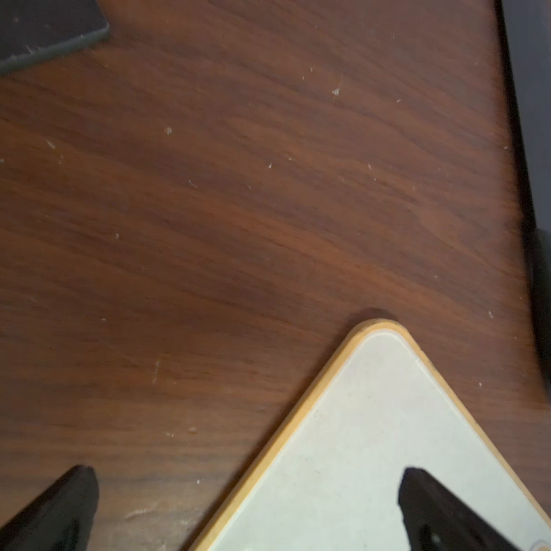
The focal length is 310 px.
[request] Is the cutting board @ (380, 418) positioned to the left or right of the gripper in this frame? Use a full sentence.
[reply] To reach the cutting board @ (380, 418), the hand has to go right.
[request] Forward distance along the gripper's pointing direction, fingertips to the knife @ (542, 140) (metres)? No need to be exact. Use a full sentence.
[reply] Measured along the approach axis, the fingertips are short of the knife @ (542, 140) by 0.18 metres.
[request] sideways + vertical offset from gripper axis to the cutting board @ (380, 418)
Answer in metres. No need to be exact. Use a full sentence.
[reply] The in-plane displacement from the gripper axis to the cutting board @ (380, 418) amounts to 0.07 metres right and 0.05 metres down.
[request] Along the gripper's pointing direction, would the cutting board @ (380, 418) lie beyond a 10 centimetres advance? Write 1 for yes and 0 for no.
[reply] 0
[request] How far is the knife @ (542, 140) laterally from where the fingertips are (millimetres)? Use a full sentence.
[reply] The lateral move that lines the hand up with the knife @ (542, 140) is 208 millimetres right.
